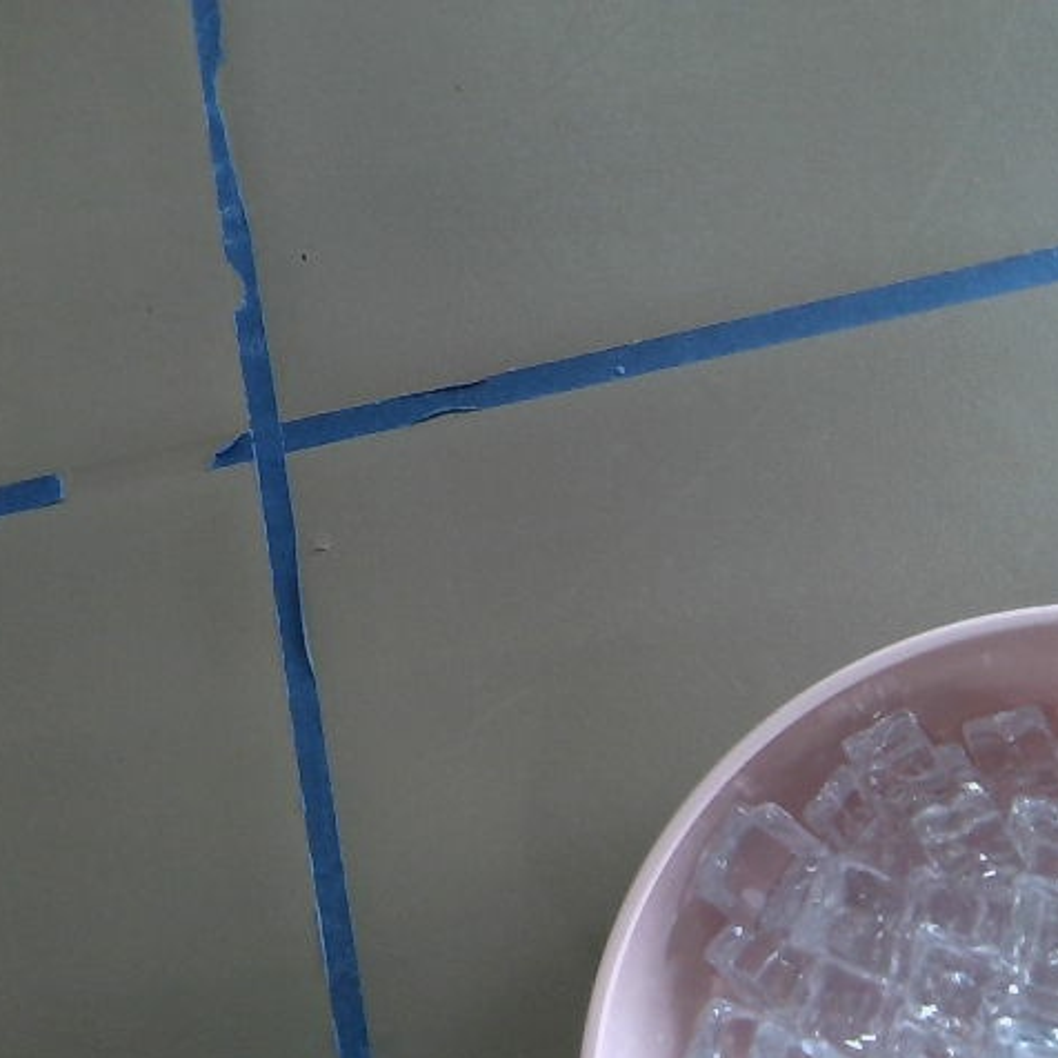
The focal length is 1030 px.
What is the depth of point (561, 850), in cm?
30.1
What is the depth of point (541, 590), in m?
0.311
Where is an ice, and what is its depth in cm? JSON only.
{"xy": [761, 843], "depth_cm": 25.3}
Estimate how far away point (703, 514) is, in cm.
30.7
